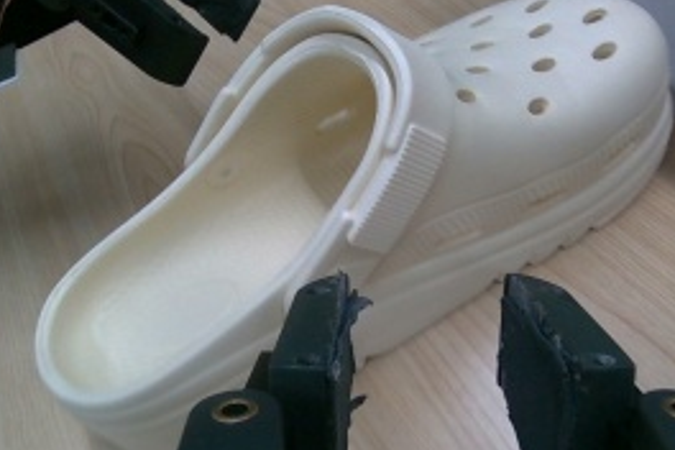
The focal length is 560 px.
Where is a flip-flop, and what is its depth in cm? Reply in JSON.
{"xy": [405, 162], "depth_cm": 15.0}
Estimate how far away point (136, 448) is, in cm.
19.0
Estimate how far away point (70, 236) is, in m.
0.289
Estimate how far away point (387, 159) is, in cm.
14.9
